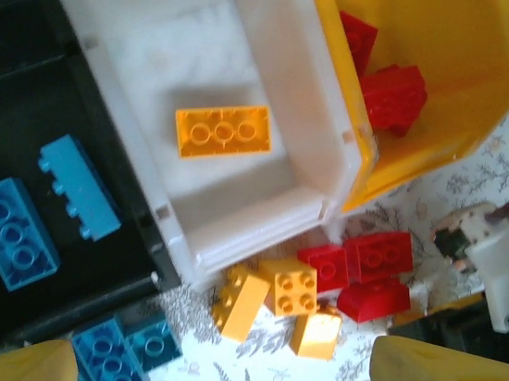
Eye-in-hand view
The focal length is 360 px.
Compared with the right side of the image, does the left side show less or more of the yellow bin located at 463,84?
Less

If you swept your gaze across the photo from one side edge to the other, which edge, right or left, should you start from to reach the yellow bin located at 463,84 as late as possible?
Left

